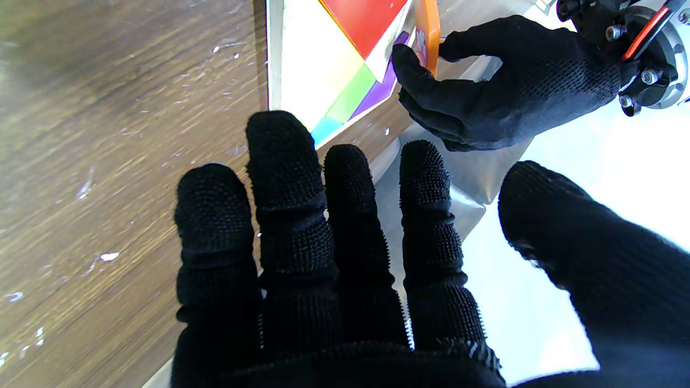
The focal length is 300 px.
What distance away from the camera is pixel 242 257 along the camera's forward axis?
8.1 centimetres

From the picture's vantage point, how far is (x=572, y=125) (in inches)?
28.62

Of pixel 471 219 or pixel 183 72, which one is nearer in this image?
pixel 183 72

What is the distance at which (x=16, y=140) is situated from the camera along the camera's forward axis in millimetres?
96

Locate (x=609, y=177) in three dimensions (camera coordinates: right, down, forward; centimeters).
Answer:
(59.8, -3.2, 67.8)

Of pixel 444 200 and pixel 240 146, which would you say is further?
pixel 240 146

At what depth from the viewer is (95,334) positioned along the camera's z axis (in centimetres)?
21.1

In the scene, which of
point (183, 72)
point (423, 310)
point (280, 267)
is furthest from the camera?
point (183, 72)

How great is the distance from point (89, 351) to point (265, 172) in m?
0.262

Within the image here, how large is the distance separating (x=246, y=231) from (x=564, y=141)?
0.841m

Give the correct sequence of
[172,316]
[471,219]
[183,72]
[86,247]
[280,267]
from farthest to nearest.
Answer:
1. [471,219]
2. [172,316]
3. [86,247]
4. [183,72]
5. [280,267]

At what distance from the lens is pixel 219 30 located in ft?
0.423

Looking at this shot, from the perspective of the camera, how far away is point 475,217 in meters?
0.571

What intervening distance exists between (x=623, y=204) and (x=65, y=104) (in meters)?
0.902

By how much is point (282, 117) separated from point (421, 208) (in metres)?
0.061

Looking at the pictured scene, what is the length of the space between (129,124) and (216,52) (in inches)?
1.95

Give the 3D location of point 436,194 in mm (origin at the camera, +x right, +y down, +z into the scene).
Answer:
(31, 1, 110)

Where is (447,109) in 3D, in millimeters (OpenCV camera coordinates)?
(65, -56, 201)

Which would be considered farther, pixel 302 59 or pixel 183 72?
pixel 302 59

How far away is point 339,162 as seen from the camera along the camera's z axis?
0.110 m

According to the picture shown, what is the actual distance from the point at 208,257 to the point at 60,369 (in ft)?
0.782

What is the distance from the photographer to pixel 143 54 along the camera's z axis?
110 mm

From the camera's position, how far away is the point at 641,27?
0.586ft
